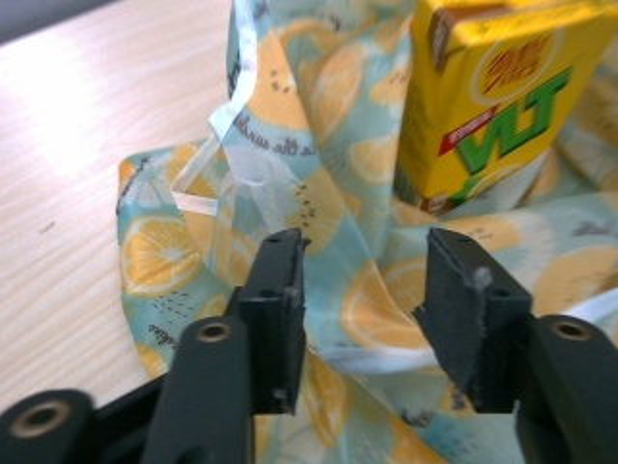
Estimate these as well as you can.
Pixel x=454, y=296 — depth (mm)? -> about 81 millimeters
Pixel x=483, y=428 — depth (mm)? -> about 142 millimeters
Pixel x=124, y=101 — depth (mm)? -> about 299 millimeters
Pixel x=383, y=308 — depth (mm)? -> about 134 millimeters
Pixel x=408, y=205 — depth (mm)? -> about 209 millimeters
